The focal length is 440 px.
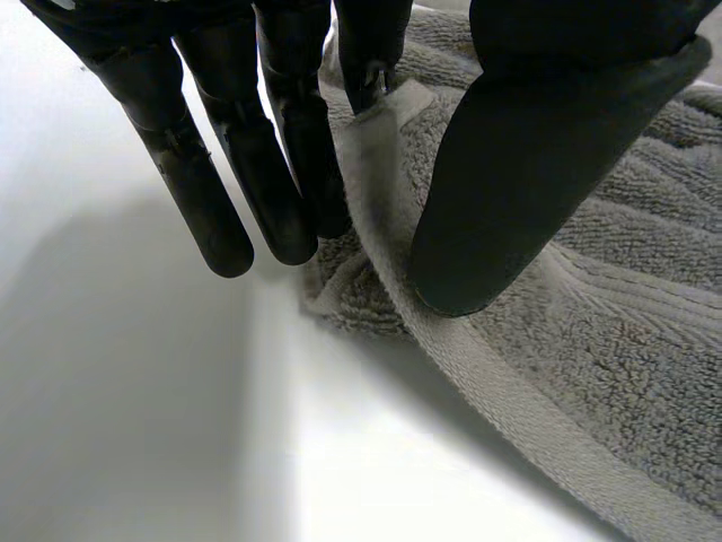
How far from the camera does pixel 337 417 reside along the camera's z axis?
0.687 ft

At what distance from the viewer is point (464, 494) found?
0.203 m

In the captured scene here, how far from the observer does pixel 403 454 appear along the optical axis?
207 millimetres

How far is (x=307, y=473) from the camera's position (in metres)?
0.198

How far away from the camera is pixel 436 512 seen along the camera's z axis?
0.651ft

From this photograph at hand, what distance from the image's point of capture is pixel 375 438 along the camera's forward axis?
20.8 centimetres

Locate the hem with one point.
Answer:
(474, 374)

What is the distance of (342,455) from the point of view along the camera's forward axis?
0.666 ft
